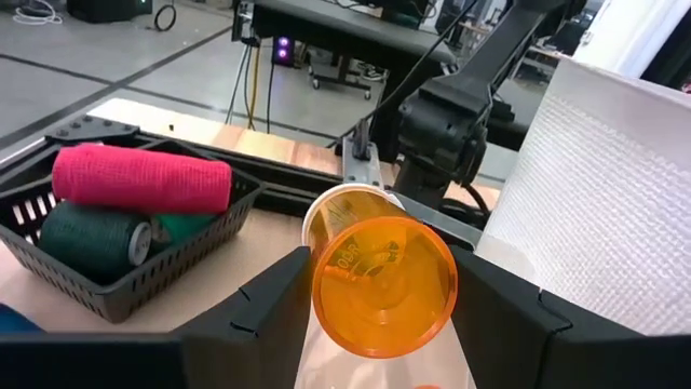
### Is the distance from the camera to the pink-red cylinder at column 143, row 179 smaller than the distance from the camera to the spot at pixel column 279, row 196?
Yes.

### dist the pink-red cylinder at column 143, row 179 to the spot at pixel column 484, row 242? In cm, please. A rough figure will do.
28 cm.

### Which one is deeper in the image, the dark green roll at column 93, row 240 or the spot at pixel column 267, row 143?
The spot at pixel column 267, row 143.

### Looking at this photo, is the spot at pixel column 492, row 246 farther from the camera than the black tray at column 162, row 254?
Yes.

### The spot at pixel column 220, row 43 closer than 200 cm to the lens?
No.

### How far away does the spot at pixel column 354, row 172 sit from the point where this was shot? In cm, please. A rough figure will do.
44 cm.

